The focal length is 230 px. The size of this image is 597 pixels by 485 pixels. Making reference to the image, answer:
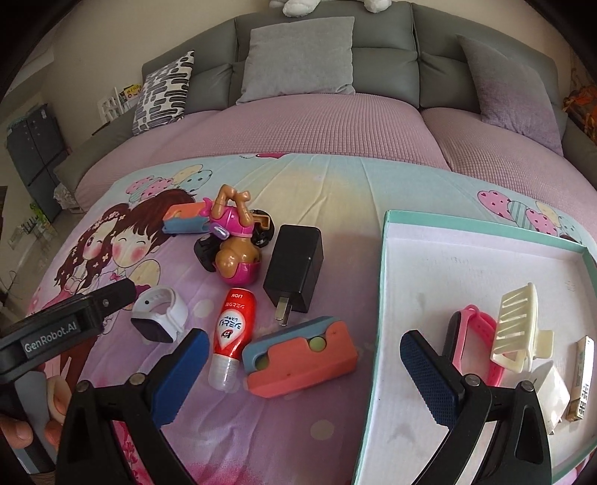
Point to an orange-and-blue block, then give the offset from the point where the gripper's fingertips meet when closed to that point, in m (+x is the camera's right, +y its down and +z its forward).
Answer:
[299,366], offset (-0.003, 0.024, -0.003)

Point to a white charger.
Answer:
[552,396]

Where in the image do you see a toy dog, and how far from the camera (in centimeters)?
(235, 239), 17.0 centimeters

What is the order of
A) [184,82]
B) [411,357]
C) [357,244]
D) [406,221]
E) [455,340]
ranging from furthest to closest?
[184,82] → [357,244] → [406,221] → [455,340] → [411,357]

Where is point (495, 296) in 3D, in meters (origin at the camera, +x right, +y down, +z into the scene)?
(0.160, 0.027, 0.139)

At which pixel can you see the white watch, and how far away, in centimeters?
[161, 317], 14.4 centimeters

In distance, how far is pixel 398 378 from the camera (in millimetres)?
123

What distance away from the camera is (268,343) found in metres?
0.14

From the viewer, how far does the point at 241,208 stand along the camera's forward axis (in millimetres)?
162

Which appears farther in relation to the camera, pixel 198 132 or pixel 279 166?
pixel 198 132

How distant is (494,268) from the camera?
0.15 meters

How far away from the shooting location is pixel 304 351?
5.16 inches

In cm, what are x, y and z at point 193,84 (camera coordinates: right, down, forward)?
(-51.3, -84.0, 73.5)

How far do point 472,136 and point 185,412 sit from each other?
25.67 inches

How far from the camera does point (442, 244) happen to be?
17.7cm

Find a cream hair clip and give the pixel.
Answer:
(519, 328)

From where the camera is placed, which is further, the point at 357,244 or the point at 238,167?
the point at 238,167

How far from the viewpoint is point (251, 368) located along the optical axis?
130 mm

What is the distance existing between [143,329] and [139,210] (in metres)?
0.23

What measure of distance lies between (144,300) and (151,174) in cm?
33.4

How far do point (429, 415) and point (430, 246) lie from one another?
13.8 centimetres

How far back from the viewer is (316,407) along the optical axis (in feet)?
0.40

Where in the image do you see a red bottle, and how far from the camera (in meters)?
(231, 332), 0.147 meters
